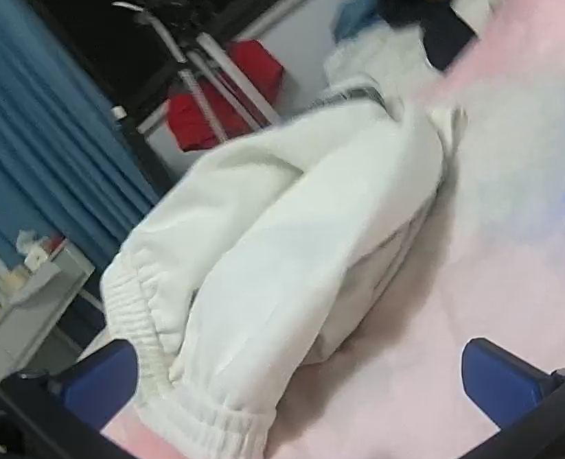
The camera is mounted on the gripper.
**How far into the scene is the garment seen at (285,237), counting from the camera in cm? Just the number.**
34.5

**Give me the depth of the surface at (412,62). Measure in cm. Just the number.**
100.7

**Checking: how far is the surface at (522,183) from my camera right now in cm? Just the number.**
30.0

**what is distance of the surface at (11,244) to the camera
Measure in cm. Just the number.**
209.1

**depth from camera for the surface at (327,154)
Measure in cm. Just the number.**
39.9

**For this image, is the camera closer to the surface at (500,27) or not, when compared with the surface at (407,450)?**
no

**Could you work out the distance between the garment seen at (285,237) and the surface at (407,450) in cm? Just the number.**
16.9

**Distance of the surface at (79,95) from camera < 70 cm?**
no

